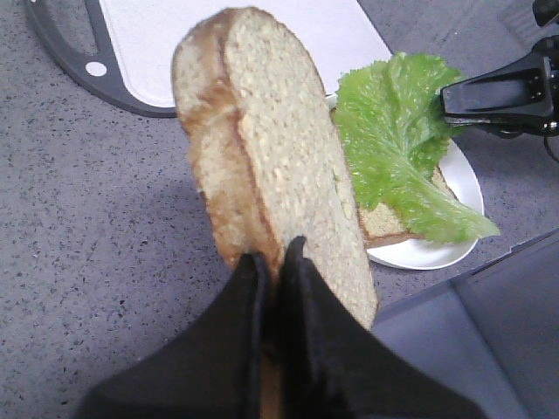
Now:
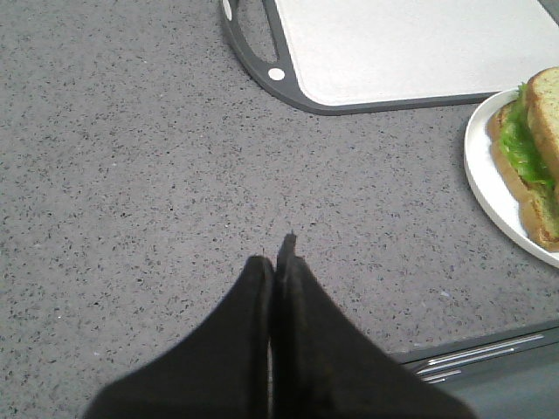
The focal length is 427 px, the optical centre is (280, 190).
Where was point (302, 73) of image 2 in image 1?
[128, 69]
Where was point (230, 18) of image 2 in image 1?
[34, 0]
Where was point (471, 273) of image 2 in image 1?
hidden
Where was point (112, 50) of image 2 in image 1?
out of view
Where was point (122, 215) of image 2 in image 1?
out of view
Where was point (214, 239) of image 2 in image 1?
[18, 274]
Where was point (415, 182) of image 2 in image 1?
hidden
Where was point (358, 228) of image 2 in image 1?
[195, 242]
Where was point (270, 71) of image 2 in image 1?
[88, 65]
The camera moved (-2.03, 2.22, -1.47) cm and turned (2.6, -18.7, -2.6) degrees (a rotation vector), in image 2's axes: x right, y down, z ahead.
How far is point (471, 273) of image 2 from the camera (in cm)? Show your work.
Match in image 1: hidden, so can't triangulate
Depth ≈ 30.7 cm
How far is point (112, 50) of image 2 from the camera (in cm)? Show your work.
Match in image 1: out of view, so can't triangulate
Depth ≈ 40.3 cm
